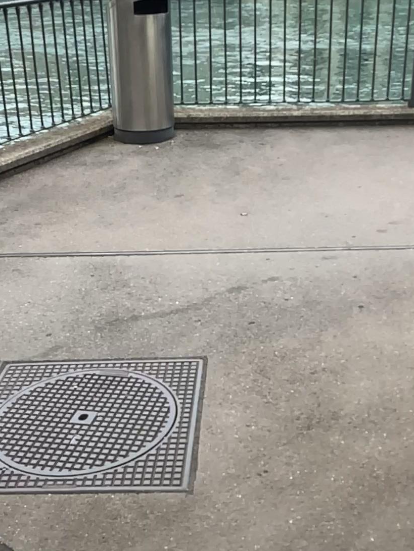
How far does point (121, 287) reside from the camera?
12.7 feet

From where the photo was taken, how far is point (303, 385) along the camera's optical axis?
300 cm

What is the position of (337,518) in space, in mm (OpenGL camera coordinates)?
(371, -689, -2326)

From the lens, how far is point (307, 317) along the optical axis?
3.48m

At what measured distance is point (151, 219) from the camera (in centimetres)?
473

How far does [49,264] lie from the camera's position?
4.16 meters

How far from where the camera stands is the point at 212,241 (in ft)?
14.3

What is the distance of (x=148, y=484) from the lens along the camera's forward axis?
99.8 inches

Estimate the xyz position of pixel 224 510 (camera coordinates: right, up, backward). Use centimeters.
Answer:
(5, -69, -240)

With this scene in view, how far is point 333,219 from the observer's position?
4598 mm

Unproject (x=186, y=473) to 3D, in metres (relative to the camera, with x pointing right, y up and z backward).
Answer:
(-0.07, -0.62, -2.57)

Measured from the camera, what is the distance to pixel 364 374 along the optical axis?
9.98 feet
